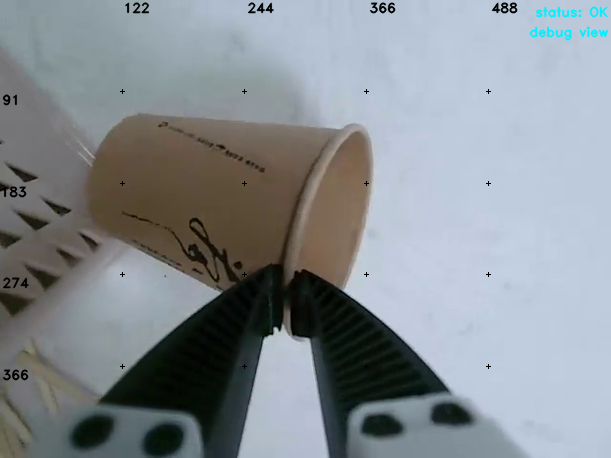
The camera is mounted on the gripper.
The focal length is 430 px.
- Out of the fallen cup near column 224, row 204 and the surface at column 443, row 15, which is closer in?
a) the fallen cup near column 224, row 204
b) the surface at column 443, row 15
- a
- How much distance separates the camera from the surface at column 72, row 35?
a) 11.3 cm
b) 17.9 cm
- b
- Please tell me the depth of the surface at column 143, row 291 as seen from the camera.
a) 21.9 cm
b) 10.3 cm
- a
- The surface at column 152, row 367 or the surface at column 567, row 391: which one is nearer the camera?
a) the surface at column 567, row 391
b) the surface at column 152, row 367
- b
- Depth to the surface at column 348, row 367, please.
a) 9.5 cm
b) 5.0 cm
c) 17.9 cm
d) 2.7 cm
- a
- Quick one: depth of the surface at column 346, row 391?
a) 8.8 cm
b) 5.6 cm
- a
